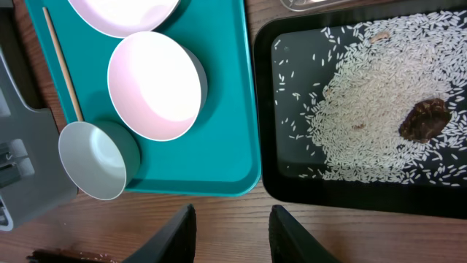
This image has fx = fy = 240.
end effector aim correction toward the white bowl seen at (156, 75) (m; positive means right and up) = -0.096, 0.011
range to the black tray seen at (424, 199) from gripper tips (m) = 0.244
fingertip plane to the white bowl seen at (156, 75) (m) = 0.226
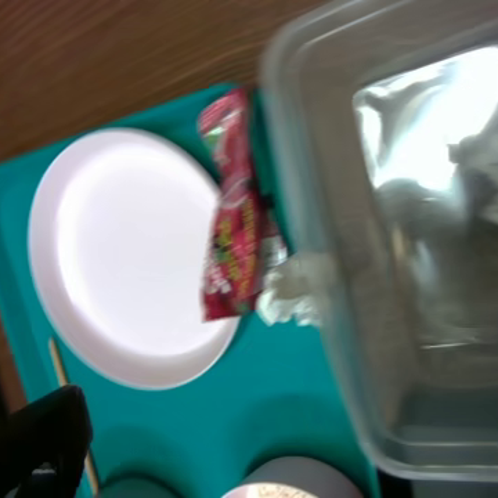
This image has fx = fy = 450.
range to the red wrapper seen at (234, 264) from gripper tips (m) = 0.169
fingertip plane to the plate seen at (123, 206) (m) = 0.233
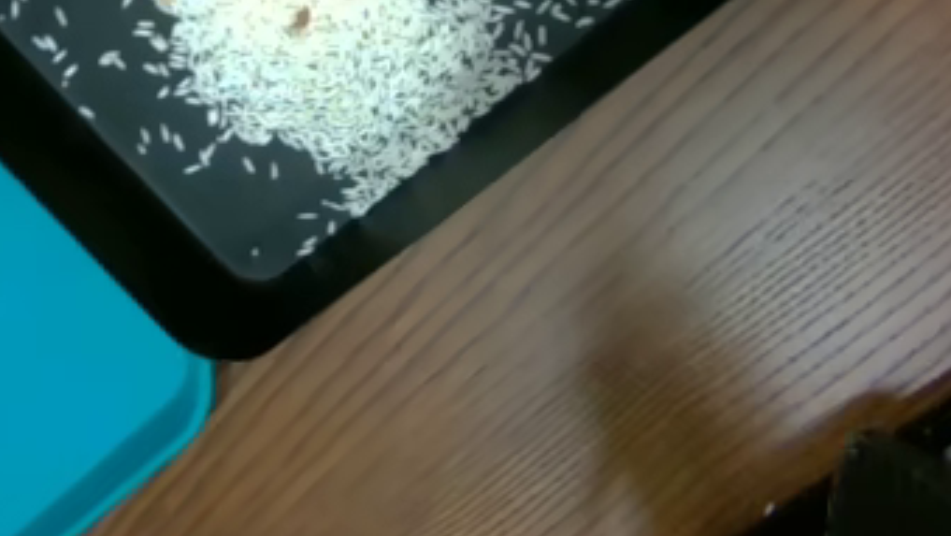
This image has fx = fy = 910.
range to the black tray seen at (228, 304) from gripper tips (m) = 0.255
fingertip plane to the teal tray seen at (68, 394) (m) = 0.228
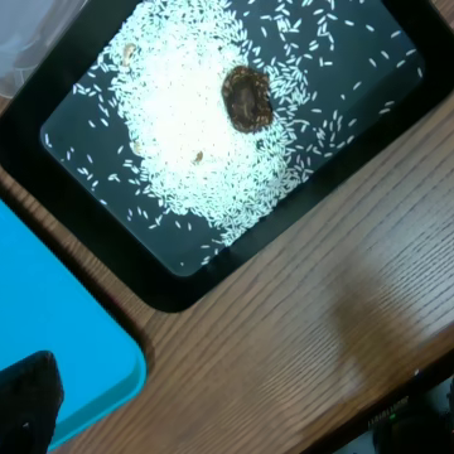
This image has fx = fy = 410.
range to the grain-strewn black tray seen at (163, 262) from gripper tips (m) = 0.261
